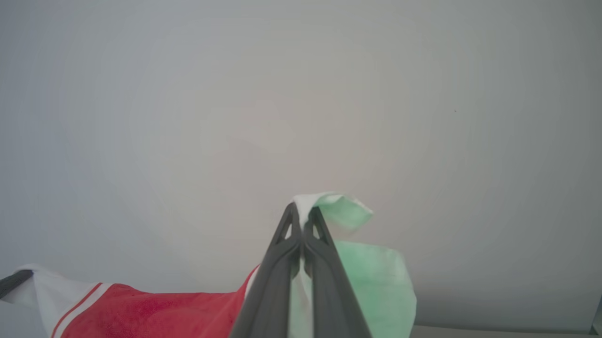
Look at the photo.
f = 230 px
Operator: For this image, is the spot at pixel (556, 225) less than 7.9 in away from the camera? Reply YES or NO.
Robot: NO
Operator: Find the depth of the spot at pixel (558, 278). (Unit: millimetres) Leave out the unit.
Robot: 416
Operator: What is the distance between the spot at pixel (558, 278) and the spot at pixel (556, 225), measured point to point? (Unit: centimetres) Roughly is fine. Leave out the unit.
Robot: 13
